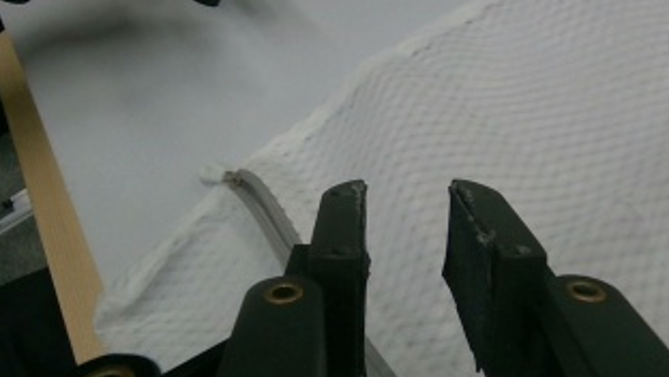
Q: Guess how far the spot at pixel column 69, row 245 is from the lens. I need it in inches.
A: Approximately 10.5 in.
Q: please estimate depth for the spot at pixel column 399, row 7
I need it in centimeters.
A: Maybe 28.2 cm.
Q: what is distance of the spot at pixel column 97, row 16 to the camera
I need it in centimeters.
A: I'd estimate 36.9 cm.
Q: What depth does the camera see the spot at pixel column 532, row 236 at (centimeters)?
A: I'd estimate 7.7 cm.
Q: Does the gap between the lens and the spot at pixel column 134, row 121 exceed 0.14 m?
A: yep
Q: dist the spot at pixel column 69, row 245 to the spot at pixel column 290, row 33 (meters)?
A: ~0.176 m
